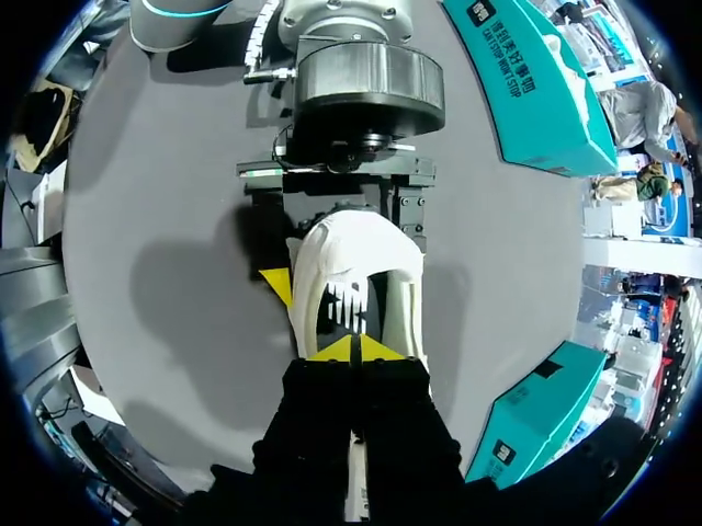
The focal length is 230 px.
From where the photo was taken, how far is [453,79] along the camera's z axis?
0.772ft

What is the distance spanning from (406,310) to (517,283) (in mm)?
251

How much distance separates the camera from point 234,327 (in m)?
0.185

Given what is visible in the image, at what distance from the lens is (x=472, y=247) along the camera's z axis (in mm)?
251

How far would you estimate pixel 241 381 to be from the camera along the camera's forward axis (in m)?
0.188

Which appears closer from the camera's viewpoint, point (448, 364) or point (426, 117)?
point (426, 117)

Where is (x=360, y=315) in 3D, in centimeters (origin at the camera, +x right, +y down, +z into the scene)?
(0.3, 4.8, 17.2)

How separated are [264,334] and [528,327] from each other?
1.300ft

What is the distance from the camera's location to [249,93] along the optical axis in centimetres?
17.3

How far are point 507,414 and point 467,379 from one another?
0.451 feet

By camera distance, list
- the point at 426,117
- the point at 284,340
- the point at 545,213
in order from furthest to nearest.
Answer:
the point at 545,213
the point at 284,340
the point at 426,117

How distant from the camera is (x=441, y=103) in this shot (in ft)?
0.251

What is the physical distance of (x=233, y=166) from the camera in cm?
17.6

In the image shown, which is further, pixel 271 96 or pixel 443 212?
pixel 443 212

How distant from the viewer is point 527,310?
0.972ft

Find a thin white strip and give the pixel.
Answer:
[352, 488]

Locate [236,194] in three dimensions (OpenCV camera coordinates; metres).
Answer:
(-0.105, -0.050, 0.180)

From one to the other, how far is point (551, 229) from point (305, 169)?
0.418 meters
